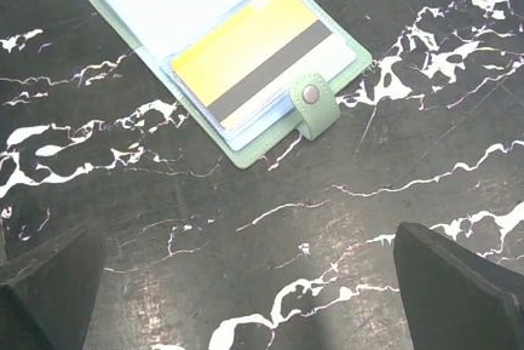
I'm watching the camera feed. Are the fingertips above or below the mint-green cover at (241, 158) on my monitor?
below
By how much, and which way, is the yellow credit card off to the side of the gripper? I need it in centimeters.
right: 1.5
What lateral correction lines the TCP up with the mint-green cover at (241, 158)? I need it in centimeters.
left: 0.4
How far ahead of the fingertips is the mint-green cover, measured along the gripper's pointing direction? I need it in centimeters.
11.4
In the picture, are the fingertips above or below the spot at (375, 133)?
below
